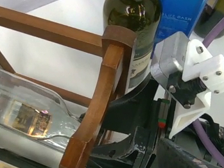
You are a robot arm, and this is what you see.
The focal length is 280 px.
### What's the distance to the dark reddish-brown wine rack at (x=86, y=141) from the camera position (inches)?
8.9

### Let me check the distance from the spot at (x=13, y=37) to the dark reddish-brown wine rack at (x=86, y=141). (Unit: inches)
16.1

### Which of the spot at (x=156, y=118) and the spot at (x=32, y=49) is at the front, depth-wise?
spot at (x=156, y=118)

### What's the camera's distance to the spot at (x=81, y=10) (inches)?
23.1

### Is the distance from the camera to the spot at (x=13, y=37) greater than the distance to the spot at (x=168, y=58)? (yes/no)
Yes.

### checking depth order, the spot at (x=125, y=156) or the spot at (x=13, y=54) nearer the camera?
spot at (x=125, y=156)

